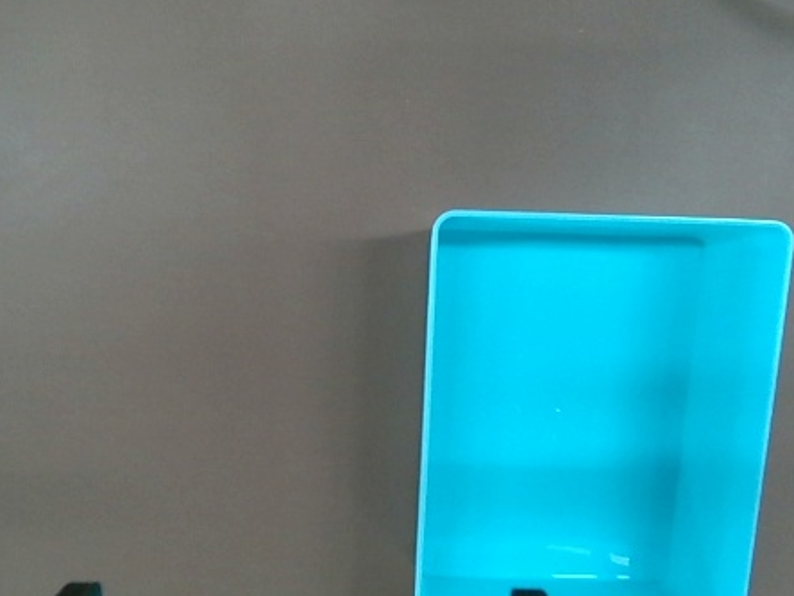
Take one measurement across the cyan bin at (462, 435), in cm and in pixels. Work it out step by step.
Actual size ≈ 25.6 cm
Edge pixels: (423, 430), (768, 446)
Apparent size = √((768 − 423)² + (446 − 430)²) = 345 px
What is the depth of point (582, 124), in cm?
54.1
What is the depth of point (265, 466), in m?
0.587
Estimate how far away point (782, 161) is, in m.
0.545
